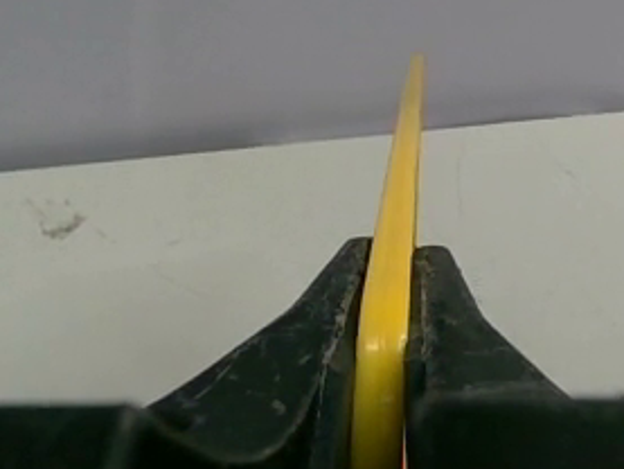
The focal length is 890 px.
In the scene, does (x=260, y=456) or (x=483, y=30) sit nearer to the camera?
(x=260, y=456)

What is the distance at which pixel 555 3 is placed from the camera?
0.655m

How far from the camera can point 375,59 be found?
2.105ft

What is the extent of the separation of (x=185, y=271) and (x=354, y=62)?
0.647 feet

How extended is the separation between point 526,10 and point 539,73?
0.240 feet

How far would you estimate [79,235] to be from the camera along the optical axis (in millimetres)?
566

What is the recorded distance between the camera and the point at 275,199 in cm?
61.7

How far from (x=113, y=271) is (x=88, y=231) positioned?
3.6 cm

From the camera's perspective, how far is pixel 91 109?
595 mm

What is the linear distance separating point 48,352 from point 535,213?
349mm

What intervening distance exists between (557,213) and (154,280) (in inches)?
11.82

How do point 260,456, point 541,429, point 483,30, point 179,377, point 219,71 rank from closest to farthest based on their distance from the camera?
point 541,429 < point 260,456 < point 179,377 < point 219,71 < point 483,30

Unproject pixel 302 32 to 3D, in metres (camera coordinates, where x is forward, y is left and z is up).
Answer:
(0.602, 0.006, 0.138)

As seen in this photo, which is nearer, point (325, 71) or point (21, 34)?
point (21, 34)

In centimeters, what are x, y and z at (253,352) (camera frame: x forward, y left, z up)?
(9.9, 0.6, -1.3)

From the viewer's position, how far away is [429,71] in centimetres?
66.6

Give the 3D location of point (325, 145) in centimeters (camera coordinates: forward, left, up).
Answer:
(66.6, -1.1, 6.7)

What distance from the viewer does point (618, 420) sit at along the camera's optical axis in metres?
0.033

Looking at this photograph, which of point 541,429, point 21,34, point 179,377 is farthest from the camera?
point 21,34

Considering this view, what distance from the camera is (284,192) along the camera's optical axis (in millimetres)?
624

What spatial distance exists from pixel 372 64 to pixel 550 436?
62.6 centimetres

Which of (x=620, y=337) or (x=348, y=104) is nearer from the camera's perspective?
(x=620, y=337)

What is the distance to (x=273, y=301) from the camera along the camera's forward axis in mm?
553
